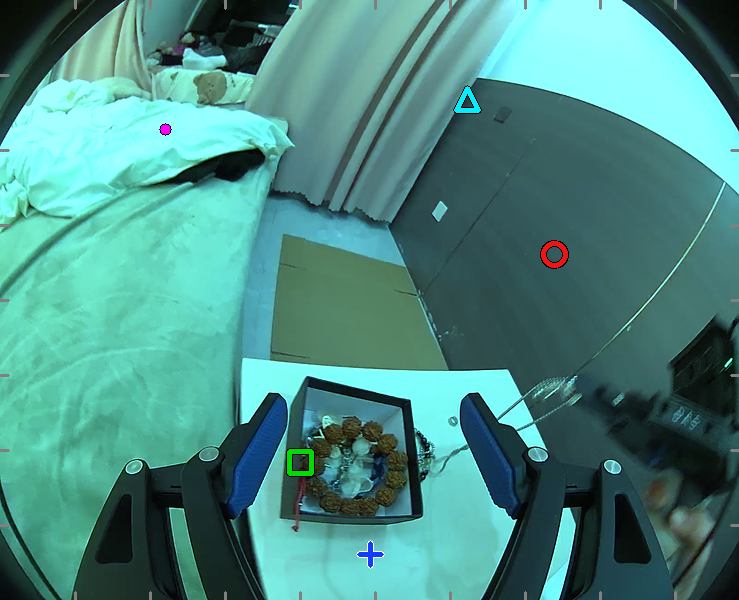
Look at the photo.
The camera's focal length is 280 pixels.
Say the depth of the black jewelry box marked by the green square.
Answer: The depth is 0.179 m.
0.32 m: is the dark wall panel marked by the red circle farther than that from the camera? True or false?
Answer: True.
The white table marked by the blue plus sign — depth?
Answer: About 0.191 m.
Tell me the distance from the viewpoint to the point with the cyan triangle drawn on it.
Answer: Around 1.188 m.
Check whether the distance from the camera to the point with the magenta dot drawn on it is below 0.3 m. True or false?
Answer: False.
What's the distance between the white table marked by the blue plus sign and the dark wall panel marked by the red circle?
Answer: approx 0.903 m
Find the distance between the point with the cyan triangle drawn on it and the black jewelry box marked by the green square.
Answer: Somewhere around 1.792 m.
